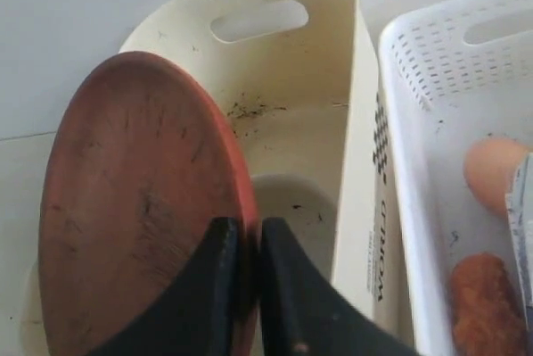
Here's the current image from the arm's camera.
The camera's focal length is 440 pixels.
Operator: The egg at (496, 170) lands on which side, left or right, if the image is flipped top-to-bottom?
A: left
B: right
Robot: B
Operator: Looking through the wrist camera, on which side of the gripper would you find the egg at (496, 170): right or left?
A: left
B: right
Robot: B
